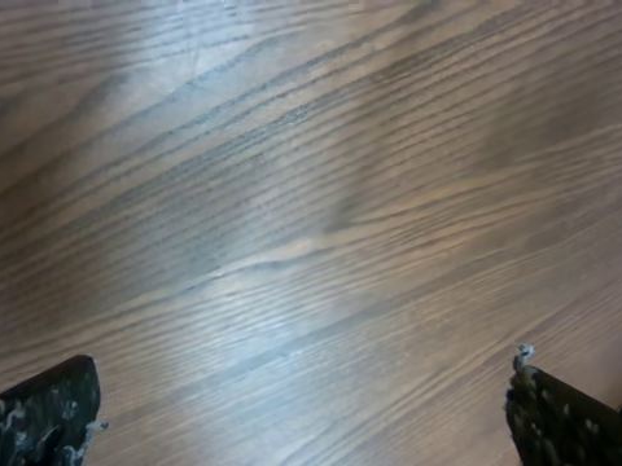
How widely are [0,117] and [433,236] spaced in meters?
0.271

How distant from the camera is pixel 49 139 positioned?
0.205 meters

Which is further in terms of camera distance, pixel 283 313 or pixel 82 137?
pixel 283 313

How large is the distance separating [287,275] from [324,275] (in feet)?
0.090

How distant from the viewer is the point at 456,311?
1.146 feet

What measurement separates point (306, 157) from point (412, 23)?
103mm

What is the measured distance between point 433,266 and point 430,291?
0.073 ft

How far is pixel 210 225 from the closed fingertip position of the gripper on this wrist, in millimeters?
169

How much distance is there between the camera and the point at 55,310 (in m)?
0.231

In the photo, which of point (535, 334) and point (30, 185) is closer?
point (30, 185)

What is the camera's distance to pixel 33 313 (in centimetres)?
22.8

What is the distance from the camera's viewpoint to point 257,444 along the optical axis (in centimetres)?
31.7

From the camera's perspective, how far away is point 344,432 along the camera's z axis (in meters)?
0.348

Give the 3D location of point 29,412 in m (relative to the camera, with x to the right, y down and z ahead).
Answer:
(-0.049, 0.031, 0.072)

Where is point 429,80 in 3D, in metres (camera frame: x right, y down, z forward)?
(0.076, -0.098, 0.271)

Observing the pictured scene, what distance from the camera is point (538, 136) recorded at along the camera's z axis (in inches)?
12.62

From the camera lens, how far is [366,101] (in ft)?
0.853

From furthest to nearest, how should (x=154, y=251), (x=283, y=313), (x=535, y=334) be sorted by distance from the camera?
(x=535, y=334), (x=283, y=313), (x=154, y=251)

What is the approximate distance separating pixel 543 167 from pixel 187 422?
0.328 m

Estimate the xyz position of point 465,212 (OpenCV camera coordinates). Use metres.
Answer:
(0.117, -0.015, 0.318)

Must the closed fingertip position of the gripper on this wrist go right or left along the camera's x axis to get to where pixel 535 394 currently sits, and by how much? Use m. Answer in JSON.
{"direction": "right", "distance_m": 0.047}

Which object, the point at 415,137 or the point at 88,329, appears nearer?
the point at 88,329

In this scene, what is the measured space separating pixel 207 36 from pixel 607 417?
22.2 centimetres

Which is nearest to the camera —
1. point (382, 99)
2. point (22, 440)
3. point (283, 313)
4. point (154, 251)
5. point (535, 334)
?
point (22, 440)

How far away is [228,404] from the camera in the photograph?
29.5 centimetres

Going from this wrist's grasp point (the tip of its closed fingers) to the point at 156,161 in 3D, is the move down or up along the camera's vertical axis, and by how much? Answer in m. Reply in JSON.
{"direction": "up", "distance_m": 0.073}

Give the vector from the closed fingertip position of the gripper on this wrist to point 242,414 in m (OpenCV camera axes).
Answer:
(-0.048, 0.098, 0.208)
